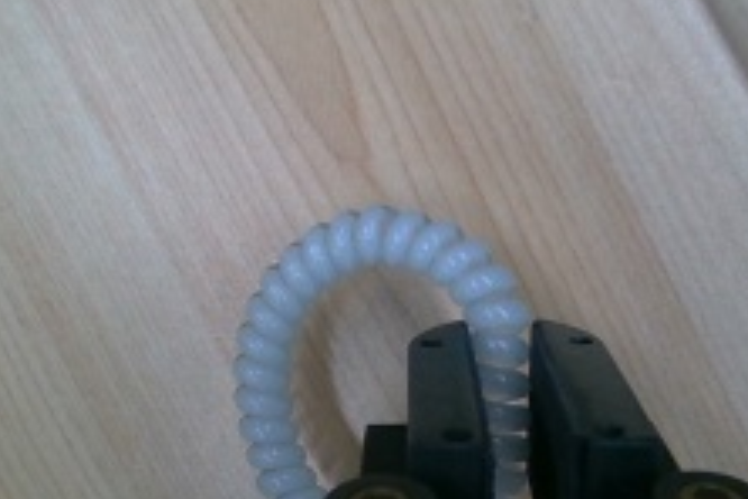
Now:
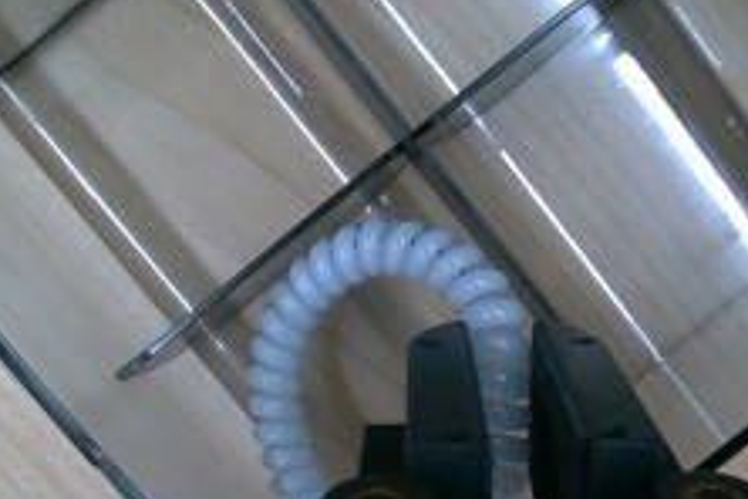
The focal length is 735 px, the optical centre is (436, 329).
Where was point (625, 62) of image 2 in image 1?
out of view
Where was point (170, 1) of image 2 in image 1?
out of view
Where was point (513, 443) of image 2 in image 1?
moved
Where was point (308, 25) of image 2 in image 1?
out of view
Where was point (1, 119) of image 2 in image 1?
out of view
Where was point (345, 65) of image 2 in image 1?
out of view
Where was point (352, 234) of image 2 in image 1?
moved
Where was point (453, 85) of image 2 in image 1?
out of view
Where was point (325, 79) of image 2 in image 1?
out of view
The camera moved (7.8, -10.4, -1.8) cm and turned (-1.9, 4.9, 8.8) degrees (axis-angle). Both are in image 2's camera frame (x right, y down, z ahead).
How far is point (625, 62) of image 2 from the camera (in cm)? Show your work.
Same point in image 1: out of view, so can't triangulate
Depth by eye: about 13.7 cm
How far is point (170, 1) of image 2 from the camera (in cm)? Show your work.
Same point in image 1: out of view, so can't triangulate
Depth by eye: about 13.2 cm
